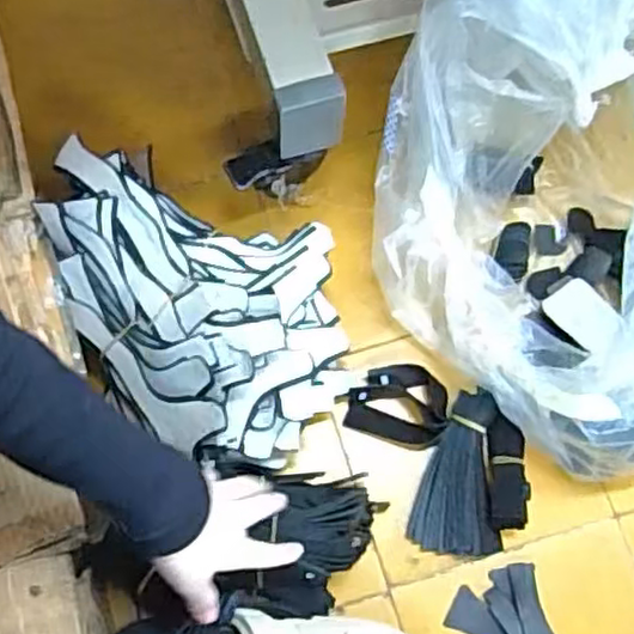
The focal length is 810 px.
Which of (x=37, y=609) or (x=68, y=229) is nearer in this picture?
(x=37, y=609)

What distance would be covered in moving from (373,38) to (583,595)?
1.654 feet

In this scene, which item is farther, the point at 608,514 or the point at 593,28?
the point at 608,514

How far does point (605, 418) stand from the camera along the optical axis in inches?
23.60

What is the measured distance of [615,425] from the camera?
1.961 ft

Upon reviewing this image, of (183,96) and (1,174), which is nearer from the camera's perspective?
(1,174)

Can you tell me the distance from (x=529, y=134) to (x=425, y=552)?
35.1 centimetres

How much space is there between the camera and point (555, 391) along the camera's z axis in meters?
0.61

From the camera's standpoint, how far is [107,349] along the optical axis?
61.3cm

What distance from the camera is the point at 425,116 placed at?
656 mm

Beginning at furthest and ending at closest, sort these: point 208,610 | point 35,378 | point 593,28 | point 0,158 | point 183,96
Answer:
point 183,96 > point 0,158 > point 593,28 > point 208,610 > point 35,378

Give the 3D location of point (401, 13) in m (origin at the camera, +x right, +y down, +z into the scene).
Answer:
(0.072, -0.261, 0.727)

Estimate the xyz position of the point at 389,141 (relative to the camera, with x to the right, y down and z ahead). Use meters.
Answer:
(0.059, -0.143, 0.682)

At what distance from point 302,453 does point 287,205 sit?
0.23m

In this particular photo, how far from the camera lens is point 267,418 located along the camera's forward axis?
0.63 metres

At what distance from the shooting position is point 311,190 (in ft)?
2.47

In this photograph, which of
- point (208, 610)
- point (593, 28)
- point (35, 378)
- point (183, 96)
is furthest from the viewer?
point (183, 96)

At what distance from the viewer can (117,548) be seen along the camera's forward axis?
0.67 meters

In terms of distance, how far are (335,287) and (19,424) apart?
373 millimetres

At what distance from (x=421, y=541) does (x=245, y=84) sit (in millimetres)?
448

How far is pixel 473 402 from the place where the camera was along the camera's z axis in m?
0.66

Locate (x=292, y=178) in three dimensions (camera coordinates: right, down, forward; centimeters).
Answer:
(-2.2, -11.9, 71.4)

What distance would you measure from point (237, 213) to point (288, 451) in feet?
0.75
